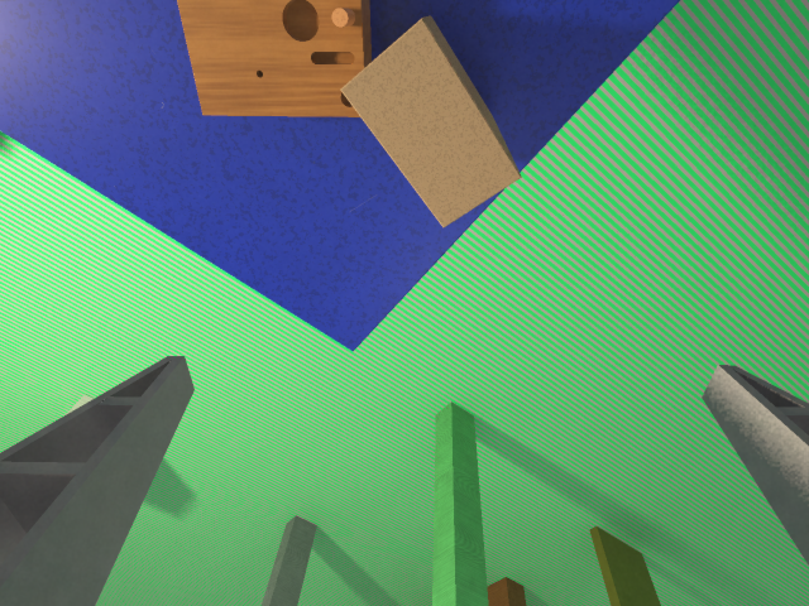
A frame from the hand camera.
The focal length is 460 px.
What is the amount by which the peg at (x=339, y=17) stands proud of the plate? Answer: 4 centimetres.
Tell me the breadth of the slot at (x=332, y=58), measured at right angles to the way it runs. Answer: 1 centimetre.
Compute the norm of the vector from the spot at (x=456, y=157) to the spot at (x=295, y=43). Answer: 21 centimetres.
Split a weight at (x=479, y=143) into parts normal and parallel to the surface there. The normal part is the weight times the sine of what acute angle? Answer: 90 degrees.
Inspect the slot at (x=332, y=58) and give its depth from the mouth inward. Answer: 1 centimetre.
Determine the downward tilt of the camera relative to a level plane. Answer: 57 degrees.
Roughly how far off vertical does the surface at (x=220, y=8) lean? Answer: 90 degrees.
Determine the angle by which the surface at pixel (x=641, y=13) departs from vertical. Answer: 90 degrees.
